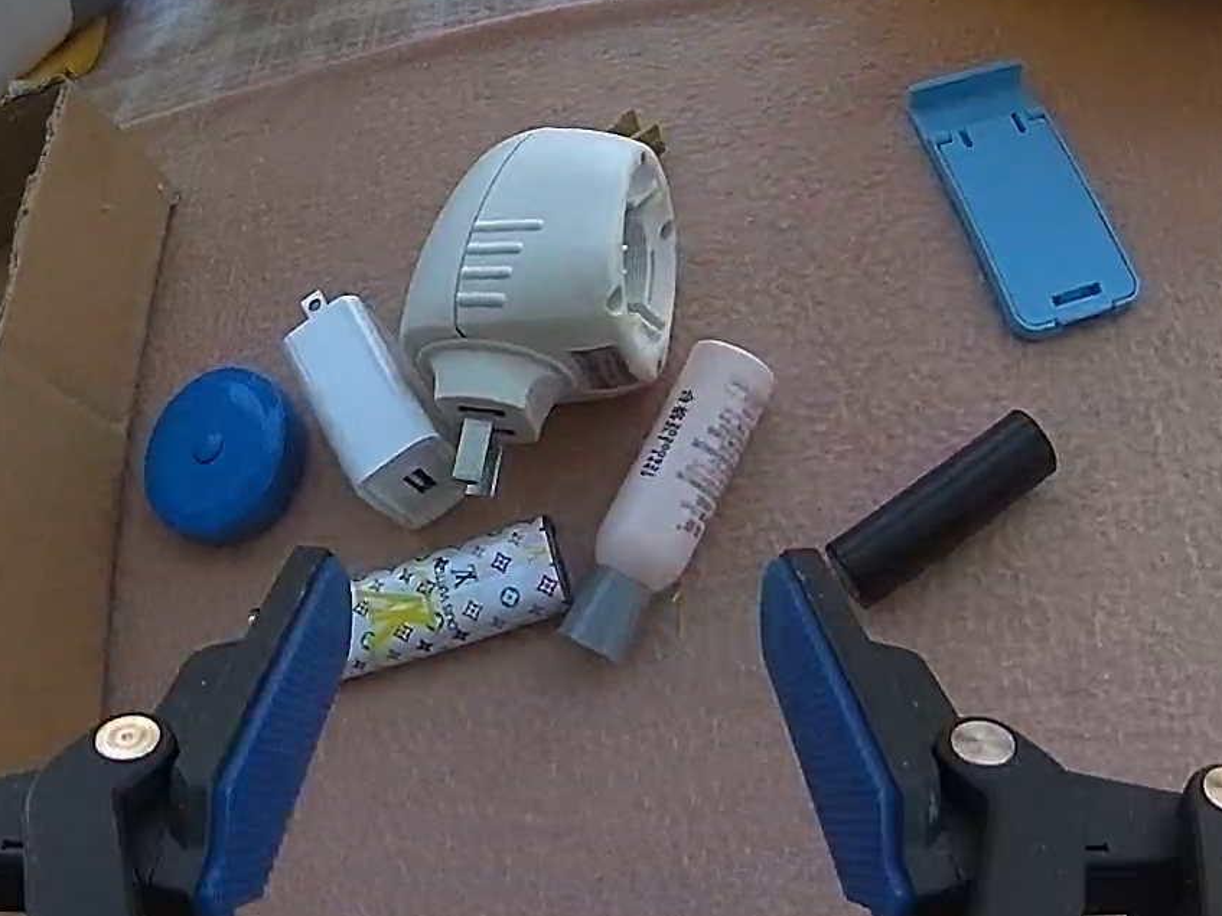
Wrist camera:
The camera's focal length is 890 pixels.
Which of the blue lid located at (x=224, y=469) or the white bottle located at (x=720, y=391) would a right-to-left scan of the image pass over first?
the white bottle

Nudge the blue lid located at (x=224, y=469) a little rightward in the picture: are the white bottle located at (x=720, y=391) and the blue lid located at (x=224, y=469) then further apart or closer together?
closer together

